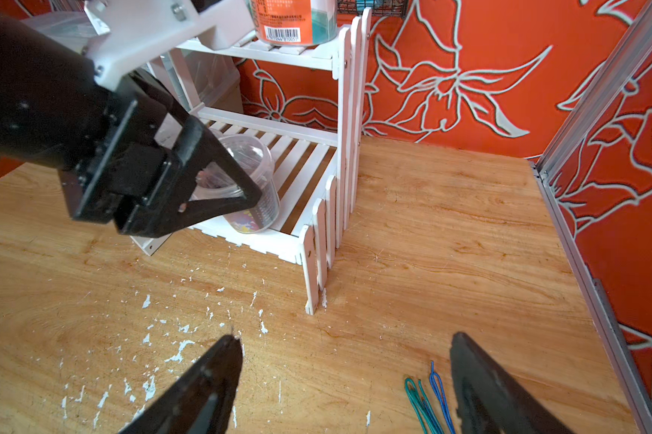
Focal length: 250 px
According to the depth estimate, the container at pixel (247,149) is 9 inches from the camera.
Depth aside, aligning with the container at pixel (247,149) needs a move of 3 inches left and 1 inch up.
